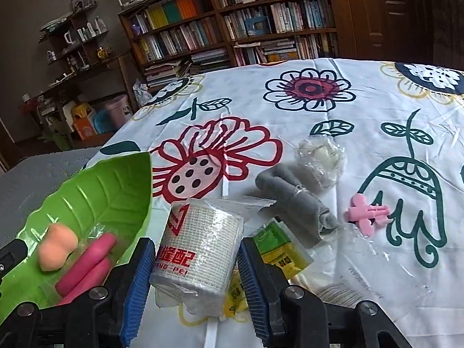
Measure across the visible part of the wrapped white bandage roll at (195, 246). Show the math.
Physical size ≈ 3.4 cm
Edges: (162, 236), (235, 259)
Apparent size = √((235 − 162)² + (259 − 236)²) = 77 px
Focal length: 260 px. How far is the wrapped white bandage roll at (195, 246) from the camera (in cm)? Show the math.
Depth = focal length × physical size / apparent size = 260 × 3.4 / 77 = 11.5 cm
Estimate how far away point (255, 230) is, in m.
0.210
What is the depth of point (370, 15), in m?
1.239
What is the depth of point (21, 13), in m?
2.128
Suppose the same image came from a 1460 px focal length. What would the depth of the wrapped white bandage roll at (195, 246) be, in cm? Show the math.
Depth = focal length × physical size / apparent size = 1460 × 3.4 / 77 = 64.5 cm
